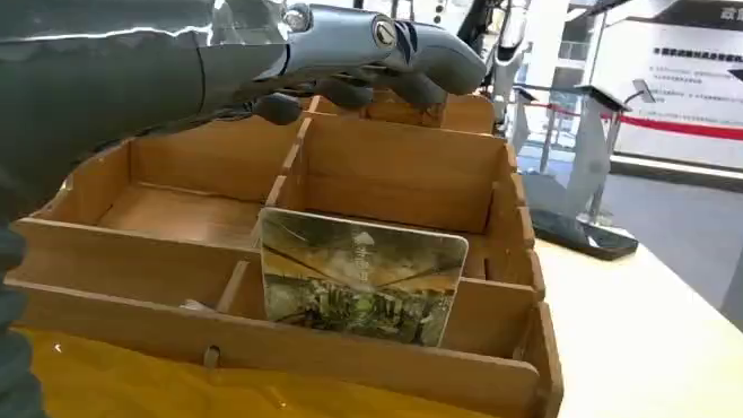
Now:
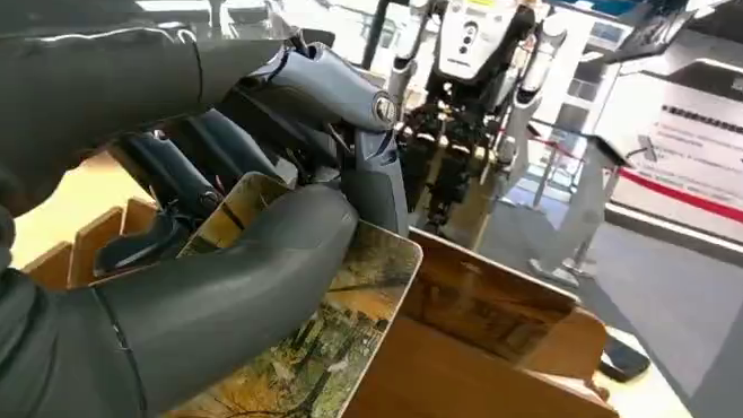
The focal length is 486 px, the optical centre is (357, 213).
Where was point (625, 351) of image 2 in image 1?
[613, 237]
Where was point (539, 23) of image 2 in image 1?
out of view
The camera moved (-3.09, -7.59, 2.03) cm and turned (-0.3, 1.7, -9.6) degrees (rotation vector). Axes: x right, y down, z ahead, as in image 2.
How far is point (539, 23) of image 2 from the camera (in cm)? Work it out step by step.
In image 1: out of view, so can't triangulate
Depth by eye ~ 185.7 cm
